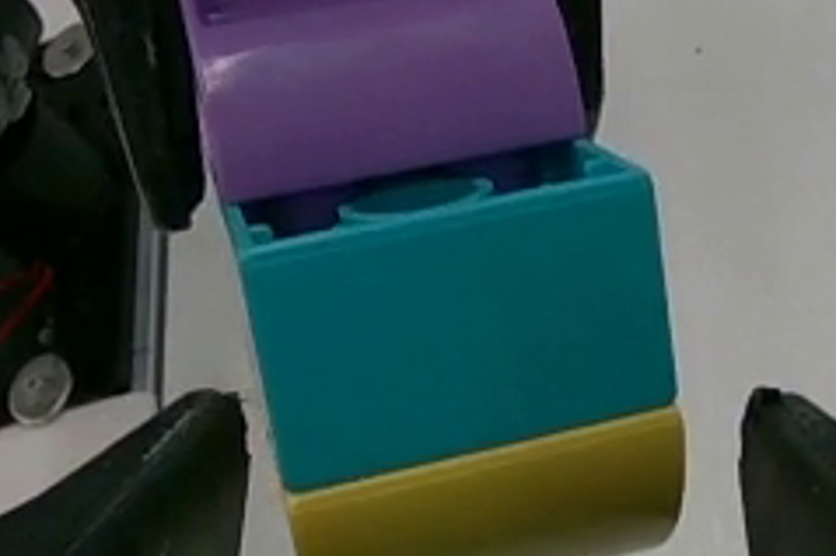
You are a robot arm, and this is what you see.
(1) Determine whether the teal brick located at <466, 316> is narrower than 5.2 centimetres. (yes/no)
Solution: Yes.
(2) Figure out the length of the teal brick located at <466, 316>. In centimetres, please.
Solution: About 3.1 centimetres.
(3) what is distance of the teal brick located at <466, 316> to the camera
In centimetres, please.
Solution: About 10.3 centimetres.
